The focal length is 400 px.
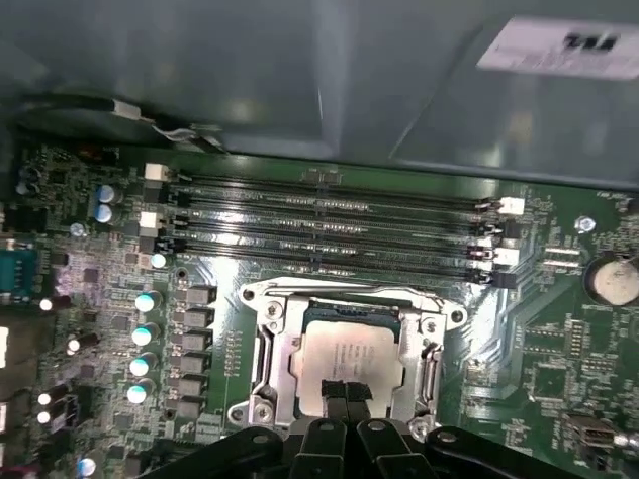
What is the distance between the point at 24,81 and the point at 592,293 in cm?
22.9

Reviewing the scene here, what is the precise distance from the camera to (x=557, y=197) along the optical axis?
0.180m

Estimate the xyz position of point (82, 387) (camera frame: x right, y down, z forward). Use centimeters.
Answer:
(-11.3, 7.0, 18.7)

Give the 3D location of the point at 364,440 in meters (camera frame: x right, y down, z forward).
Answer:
(0.012, 0.053, 0.104)

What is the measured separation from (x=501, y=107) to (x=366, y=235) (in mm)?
89

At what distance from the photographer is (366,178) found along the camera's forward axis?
0.181 meters

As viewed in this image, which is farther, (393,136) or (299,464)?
(393,136)

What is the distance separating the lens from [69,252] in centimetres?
18.8

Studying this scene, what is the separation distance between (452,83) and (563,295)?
13.5 centimetres

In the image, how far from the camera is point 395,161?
0.575 ft

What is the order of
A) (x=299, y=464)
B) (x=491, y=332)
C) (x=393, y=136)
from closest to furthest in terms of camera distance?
1. (x=299, y=464)
2. (x=393, y=136)
3. (x=491, y=332)

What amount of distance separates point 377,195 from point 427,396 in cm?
9.3

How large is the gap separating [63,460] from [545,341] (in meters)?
0.233

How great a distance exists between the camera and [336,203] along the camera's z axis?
182 millimetres

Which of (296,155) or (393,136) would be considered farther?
(296,155)

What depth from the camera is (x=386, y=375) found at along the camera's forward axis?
0.574 ft

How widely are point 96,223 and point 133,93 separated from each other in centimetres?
8.5

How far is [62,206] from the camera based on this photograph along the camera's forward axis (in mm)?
188

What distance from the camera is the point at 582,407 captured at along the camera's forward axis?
18.0cm

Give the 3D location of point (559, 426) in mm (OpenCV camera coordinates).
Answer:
(110, 86, 180)

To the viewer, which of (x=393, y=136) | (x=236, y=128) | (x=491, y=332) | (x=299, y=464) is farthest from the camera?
(x=491, y=332)

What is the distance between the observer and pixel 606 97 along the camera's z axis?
0.088 m
